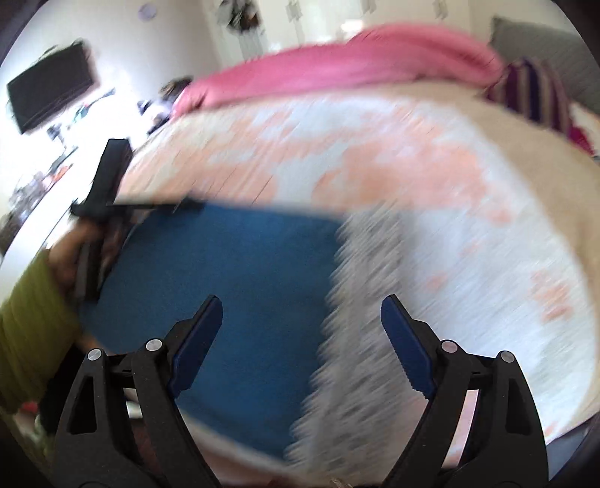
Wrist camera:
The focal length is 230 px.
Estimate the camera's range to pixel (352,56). 64.7 cm
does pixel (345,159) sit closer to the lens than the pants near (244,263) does no
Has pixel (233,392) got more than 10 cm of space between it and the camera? yes
